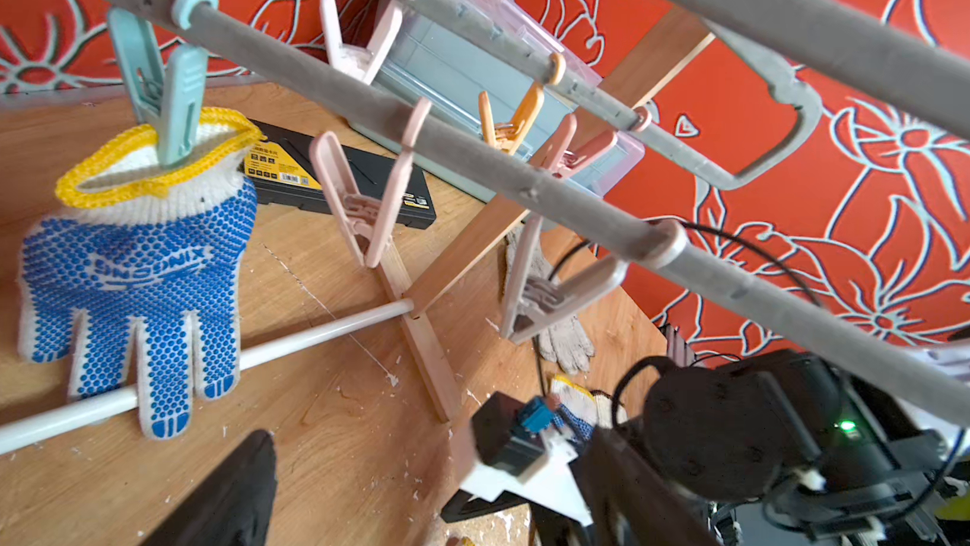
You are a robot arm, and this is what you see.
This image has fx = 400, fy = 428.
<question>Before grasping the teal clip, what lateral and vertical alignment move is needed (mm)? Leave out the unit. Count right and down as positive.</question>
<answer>(-93, -61)</answer>
